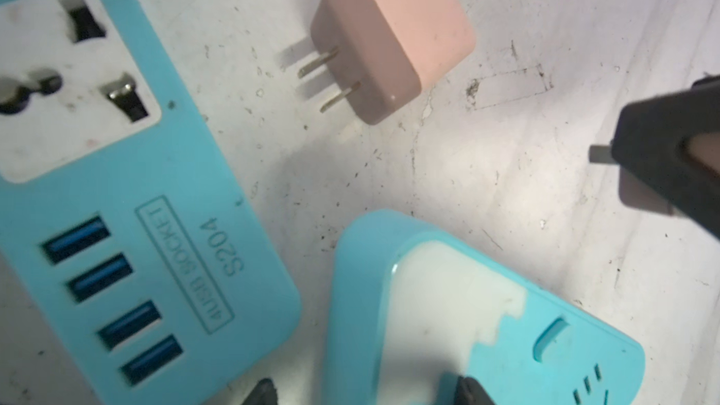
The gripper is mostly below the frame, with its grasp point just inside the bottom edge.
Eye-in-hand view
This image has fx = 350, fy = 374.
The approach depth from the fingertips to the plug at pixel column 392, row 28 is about 62 millimetres.
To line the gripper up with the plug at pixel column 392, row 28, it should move 9 millimetres to the right and 84 millimetres up.
